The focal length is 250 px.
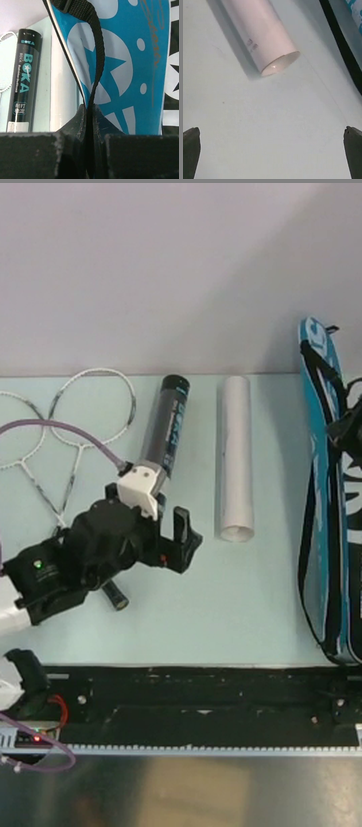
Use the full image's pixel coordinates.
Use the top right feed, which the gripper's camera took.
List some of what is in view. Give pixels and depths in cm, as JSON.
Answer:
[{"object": "white tube", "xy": [248, 10], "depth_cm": 35.3}]

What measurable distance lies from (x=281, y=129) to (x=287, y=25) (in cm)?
18.1

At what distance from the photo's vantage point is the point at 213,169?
326 mm

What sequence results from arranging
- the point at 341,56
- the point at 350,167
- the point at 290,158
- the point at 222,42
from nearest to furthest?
the point at 350,167 → the point at 290,158 → the point at 222,42 → the point at 341,56

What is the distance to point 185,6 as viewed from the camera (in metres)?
0.40

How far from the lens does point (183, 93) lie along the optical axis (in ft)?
1.15

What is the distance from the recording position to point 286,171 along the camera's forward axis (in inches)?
13.65

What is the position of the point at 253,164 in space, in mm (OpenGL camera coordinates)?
(-26, -106, -340)

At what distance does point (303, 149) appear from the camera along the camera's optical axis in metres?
0.36

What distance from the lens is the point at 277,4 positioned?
435mm

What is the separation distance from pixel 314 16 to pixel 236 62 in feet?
0.56

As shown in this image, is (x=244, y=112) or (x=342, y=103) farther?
(x=342, y=103)

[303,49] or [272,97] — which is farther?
[303,49]

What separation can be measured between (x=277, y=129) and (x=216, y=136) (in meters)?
0.09

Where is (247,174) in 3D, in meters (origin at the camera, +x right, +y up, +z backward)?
(-0.035, -0.119, -0.333)

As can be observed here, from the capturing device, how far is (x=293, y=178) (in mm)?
346

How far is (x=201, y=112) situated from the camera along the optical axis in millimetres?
348

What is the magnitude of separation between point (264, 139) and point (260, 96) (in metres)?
0.07
